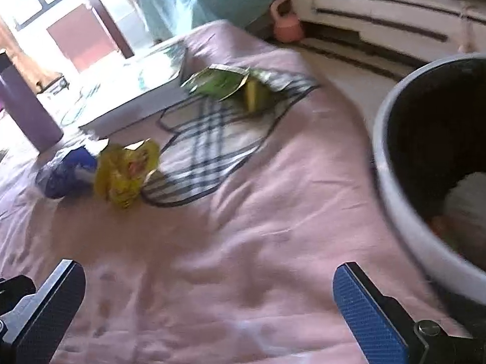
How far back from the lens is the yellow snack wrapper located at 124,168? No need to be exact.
Depth: 10 in.
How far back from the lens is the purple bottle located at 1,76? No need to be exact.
Depth: 16 in.
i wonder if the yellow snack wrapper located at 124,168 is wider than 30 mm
Yes
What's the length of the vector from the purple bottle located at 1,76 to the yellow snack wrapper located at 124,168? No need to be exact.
Somewhere around 14 in.
